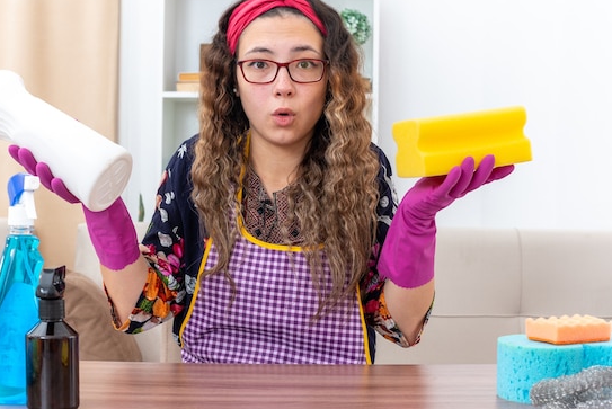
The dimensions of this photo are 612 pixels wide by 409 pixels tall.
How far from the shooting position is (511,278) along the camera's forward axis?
8.30 feet

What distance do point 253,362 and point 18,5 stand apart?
2.34 m

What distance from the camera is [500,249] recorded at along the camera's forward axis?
2539 millimetres

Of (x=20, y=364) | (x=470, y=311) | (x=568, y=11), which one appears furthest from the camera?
(x=568, y=11)

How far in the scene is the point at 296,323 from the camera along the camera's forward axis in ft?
4.78

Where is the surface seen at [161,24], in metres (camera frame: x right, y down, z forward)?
(-0.54, -0.67, 3.22)

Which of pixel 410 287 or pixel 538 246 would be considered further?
pixel 538 246

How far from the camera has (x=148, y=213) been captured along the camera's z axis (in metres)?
3.41

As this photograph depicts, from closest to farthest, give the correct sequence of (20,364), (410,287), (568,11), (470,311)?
(20,364)
(410,287)
(470,311)
(568,11)

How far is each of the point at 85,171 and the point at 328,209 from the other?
1.84ft

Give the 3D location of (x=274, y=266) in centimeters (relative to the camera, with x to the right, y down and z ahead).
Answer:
(-5, 10, 145)

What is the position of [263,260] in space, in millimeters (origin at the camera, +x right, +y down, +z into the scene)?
(-72, 95, 1454)

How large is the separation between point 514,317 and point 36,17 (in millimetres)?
2112

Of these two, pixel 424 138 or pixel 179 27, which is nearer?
pixel 424 138

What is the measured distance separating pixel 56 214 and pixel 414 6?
1.57 meters

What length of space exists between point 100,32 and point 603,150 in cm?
194

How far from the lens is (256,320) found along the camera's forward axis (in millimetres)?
1451

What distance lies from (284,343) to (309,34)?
530 mm

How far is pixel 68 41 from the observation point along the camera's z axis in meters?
3.36

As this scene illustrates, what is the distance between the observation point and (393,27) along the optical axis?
3.24 m

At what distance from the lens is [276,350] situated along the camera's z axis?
1.45m

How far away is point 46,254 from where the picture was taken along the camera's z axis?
131 inches

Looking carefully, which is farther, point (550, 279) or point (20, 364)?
point (550, 279)
